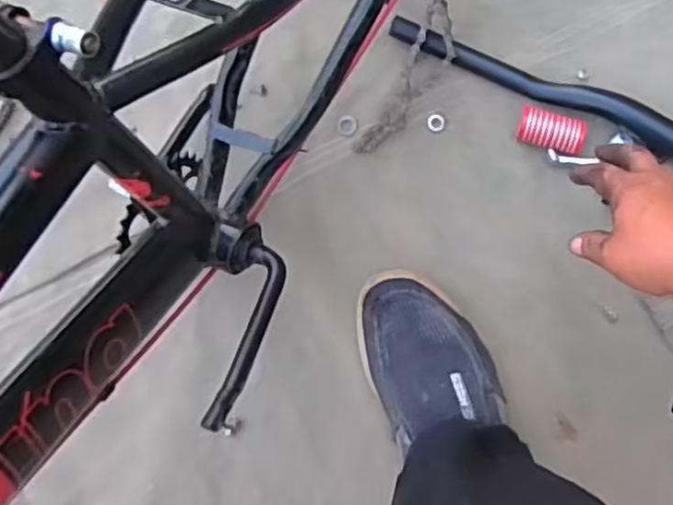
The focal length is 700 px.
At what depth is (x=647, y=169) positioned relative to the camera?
464mm

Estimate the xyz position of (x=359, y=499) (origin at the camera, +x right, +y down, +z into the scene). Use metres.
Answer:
(0.027, 0.221, 0.661)

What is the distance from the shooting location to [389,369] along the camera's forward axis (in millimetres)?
605

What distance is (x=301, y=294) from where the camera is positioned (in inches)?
26.43

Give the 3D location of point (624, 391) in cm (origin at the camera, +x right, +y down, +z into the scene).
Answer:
(27.3, 13.3, 62.7)

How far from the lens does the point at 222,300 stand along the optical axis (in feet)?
2.247

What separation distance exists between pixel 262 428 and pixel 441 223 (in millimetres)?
243

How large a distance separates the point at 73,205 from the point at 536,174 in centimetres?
42.0

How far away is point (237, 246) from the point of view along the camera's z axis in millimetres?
589

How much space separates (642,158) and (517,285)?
7.96 inches

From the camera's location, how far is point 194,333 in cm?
69.2

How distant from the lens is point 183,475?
2.246 ft

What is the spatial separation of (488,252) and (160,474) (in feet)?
1.154

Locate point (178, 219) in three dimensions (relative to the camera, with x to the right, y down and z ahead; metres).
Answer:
(-0.106, -0.025, 0.539)

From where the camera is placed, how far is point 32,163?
1.317 ft

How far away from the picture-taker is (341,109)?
67.7cm

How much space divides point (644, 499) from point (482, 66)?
43.2 cm

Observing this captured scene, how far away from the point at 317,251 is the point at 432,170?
13.1 centimetres
